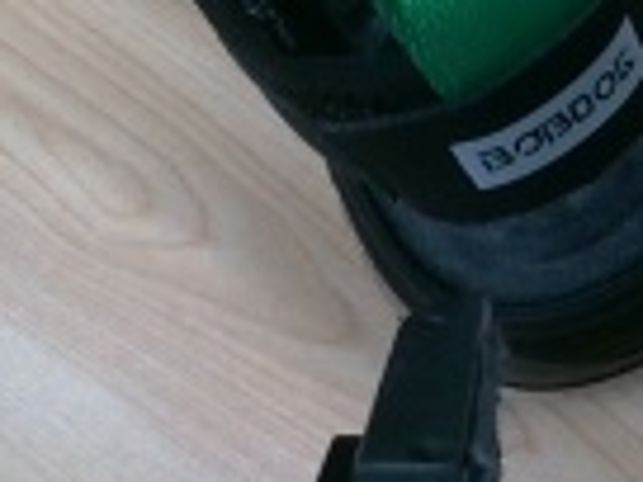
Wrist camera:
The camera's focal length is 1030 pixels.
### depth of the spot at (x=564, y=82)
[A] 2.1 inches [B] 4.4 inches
[B]

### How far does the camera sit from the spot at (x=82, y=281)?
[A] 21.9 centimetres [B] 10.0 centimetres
[A]

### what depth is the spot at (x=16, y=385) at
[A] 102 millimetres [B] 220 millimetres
[B]

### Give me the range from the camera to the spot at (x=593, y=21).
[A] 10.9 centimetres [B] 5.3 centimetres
[A]

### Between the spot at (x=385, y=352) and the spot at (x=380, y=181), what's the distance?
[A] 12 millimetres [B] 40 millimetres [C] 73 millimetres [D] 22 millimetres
[C]

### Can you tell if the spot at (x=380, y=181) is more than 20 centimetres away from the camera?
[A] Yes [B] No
[B]

